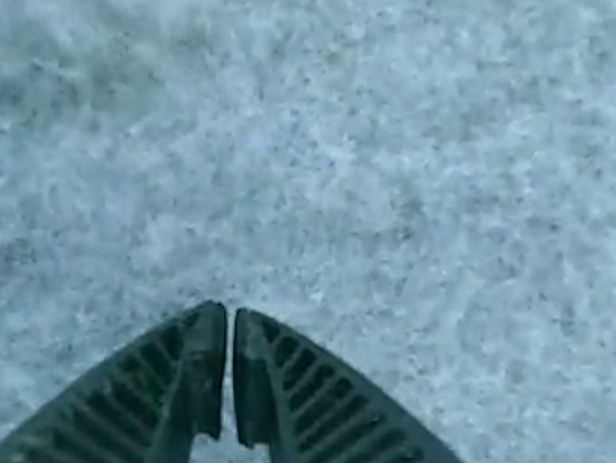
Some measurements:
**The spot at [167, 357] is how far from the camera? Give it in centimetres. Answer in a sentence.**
I'd say 11.4 centimeters.

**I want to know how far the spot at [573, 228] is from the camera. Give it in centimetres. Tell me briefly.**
Depth: 13.7 centimeters.

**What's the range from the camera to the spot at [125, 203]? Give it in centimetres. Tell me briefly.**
13.8 centimeters, roughly.

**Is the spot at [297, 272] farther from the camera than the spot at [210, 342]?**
yes

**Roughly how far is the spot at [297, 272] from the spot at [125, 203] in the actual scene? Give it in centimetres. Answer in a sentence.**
I get 3.2 centimeters.

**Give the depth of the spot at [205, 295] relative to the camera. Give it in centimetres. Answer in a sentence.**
It's about 13.7 centimeters away.

